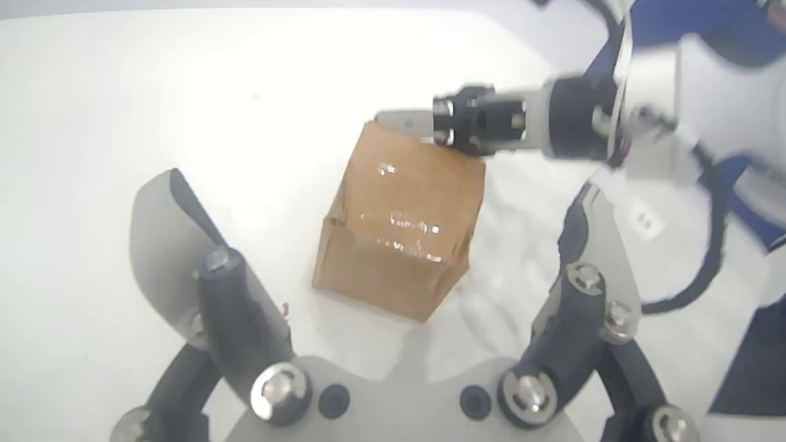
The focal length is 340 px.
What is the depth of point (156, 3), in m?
1.535
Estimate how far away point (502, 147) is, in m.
0.213
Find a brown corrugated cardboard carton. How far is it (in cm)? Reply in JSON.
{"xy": [398, 226], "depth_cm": 17.0}
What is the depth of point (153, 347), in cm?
17.2
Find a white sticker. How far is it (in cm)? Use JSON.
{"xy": [646, 224], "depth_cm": 35.5}
